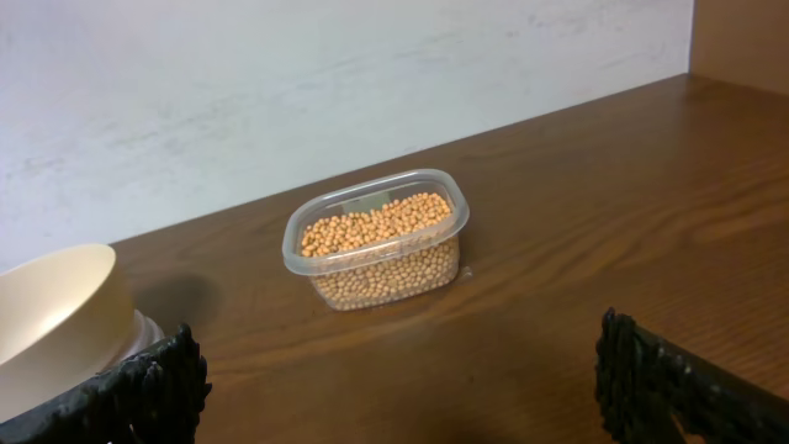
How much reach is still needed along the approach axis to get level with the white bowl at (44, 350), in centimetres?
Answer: Around 12.6 centimeters.
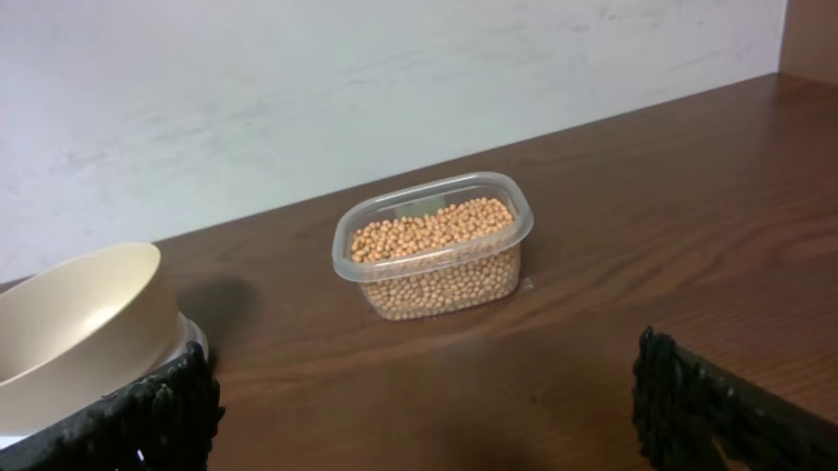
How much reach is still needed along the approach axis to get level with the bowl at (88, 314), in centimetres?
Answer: Around 24.5 centimeters.
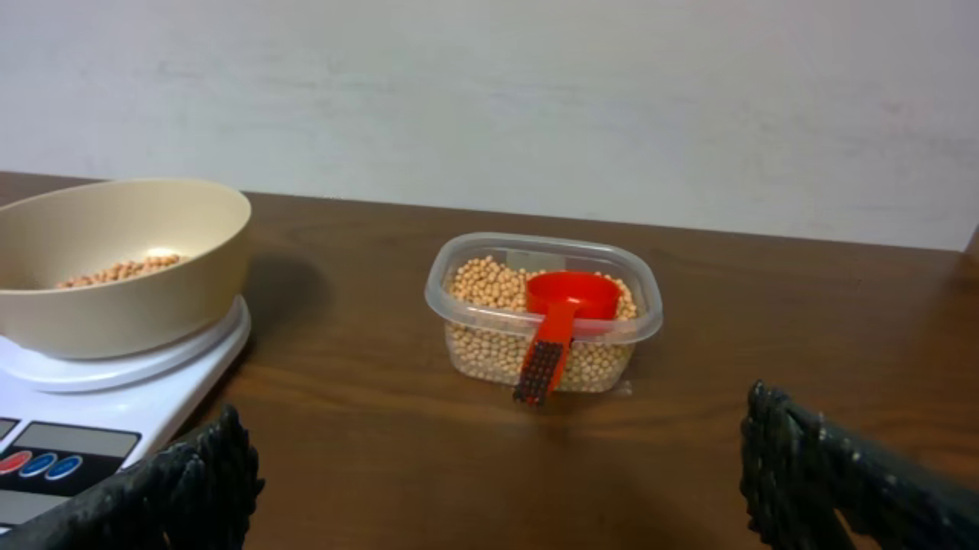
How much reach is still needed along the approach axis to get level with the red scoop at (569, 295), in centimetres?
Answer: Around 24.7 centimeters.
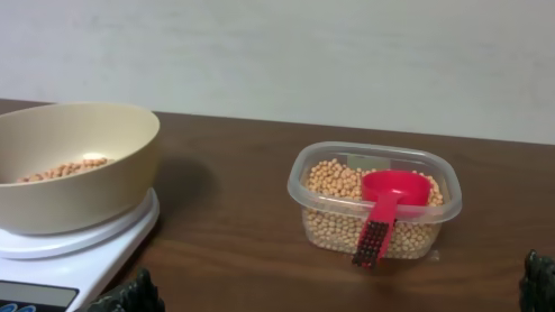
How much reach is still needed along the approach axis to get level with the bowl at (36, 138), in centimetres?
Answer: Around 27.4 centimeters.
